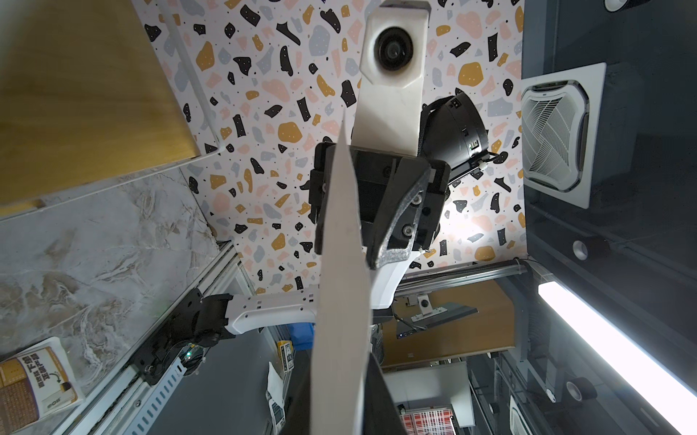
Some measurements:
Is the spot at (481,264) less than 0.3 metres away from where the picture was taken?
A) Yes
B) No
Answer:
B
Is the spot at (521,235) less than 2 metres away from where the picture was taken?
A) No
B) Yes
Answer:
B
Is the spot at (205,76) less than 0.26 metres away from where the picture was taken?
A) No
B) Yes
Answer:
A
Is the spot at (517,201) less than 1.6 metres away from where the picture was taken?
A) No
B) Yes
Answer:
B
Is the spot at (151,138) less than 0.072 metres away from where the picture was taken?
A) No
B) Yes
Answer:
A
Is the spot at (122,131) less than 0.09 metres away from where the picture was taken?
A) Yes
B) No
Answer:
B
